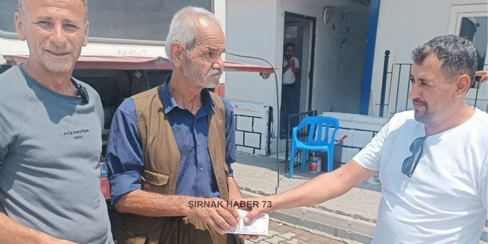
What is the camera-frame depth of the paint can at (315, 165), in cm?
568.0
